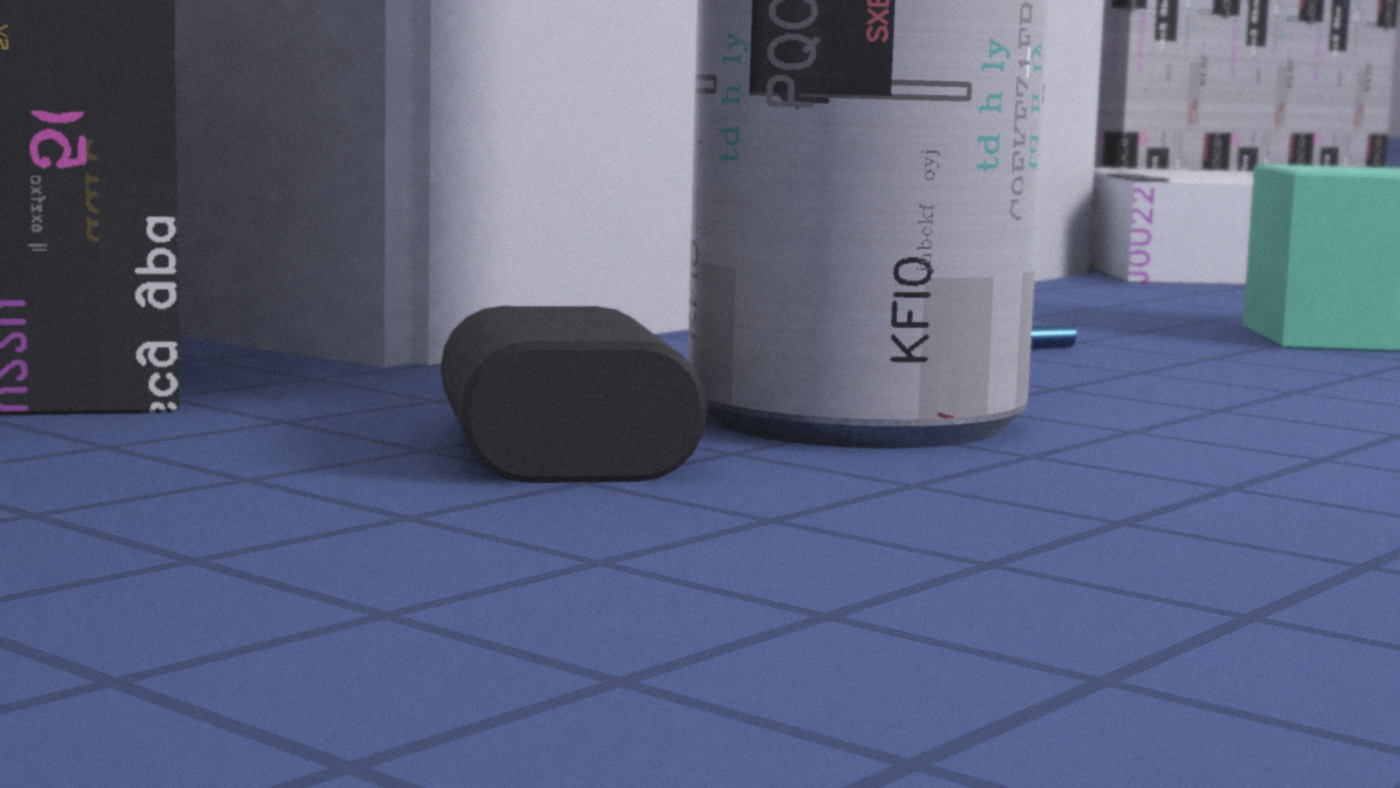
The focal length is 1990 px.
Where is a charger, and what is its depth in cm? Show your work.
Position in the image: (571, 395)
Endpoints: (446, 394), (704, 394)
Apparent size = 704 − 446 = 258 px
True size ≈ 3.5 cm
Depth = focal length × true size / apparent size = 1990 × 3.5 / 258 = 27.0 cm
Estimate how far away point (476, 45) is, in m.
0.36
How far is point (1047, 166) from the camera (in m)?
0.55
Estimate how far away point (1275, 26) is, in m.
0.68
